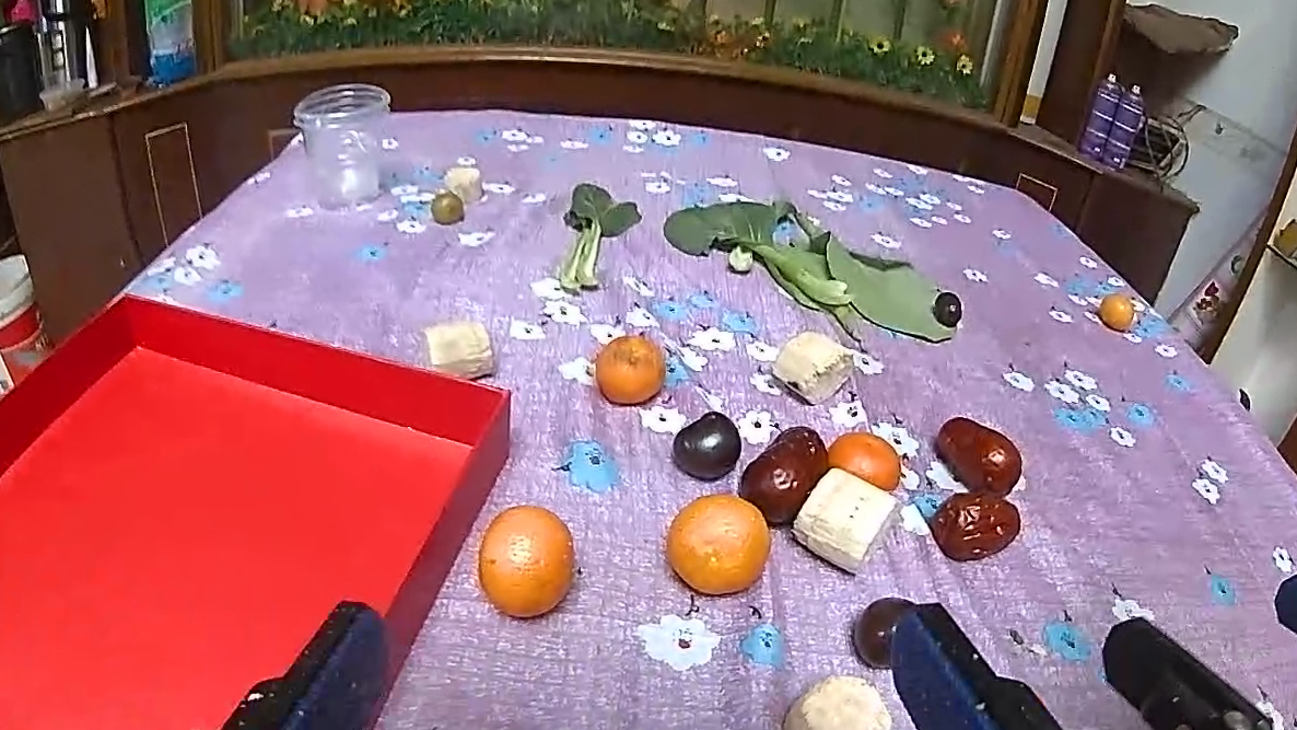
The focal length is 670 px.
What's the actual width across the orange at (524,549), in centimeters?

Something like 3.1 centimeters.

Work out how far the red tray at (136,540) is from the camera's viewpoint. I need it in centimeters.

20.9 centimeters or so.

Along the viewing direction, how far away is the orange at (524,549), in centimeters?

20.7 centimeters or so.

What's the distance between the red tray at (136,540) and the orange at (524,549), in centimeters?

Straight line: 16.4 centimeters.

